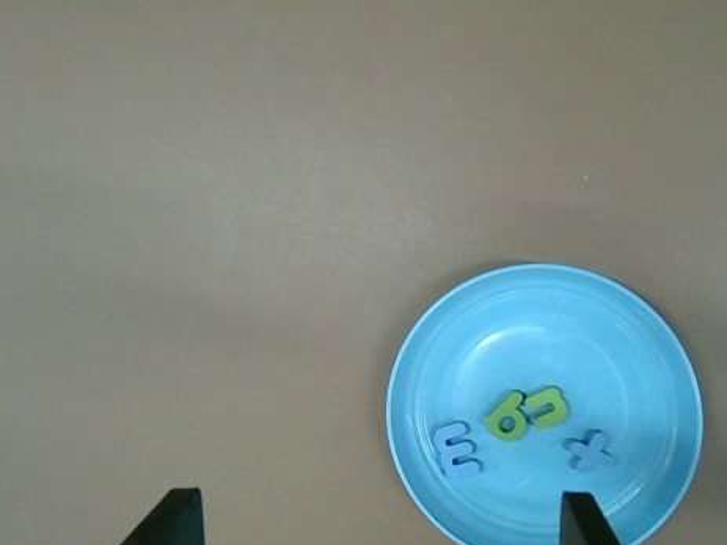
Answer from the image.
- How far away does the small letters at (525, 410) sit from the point where this was shot in cm? Just the number.
= 40.0
- Estimate how far from the lens the spot at (724, 385) is. Use cm. Just the number.
= 37.2
- Depth of the spot at (570, 219) from the viewer in cm? Just the number.
= 39.9
- i need the depth for the spot at (578, 30)
Use cm. Just the number.
= 39.7
- Compared with the spot at (49, 316), is the spot at (632, 258) closer to the camera?
= yes
